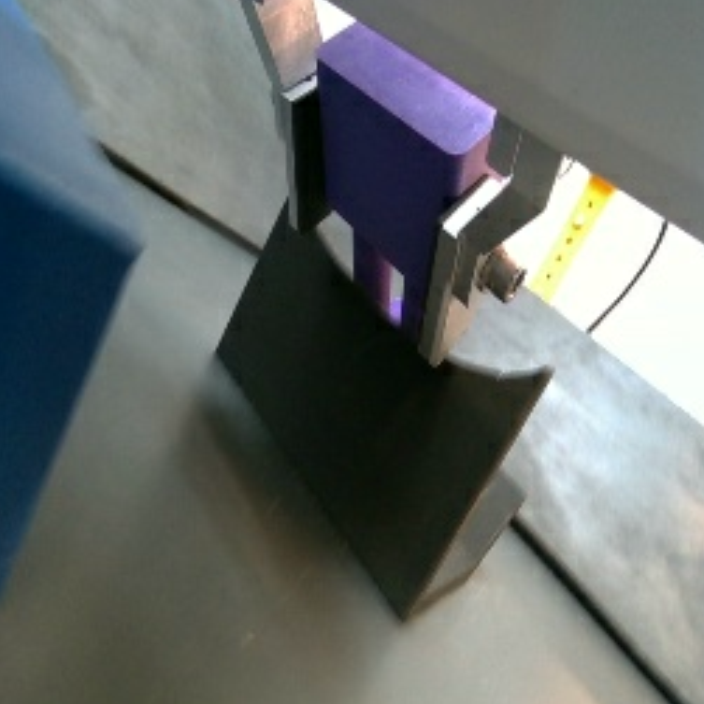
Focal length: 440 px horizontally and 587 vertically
Camera-to-point at [287, 119] range, in m?
Answer: 0.136m
How far into the scene is the point at [357, 99], counting from the camera, in m?
Answer: 0.123m
With the point at [413, 206] as zero, what's the depth of the point at [312, 220], in m?
Answer: 0.034m
